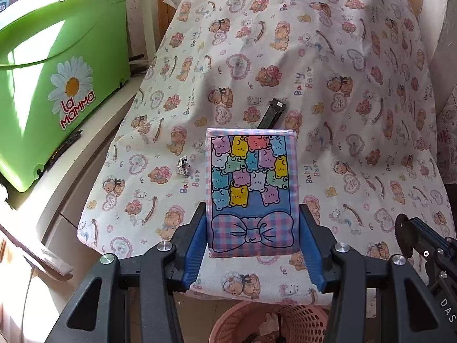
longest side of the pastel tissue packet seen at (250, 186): 7.2 cm
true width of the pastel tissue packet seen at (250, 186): 5.1 cm
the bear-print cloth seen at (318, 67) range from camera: 23.7 cm
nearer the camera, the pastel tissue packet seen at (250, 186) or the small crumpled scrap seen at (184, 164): the pastel tissue packet
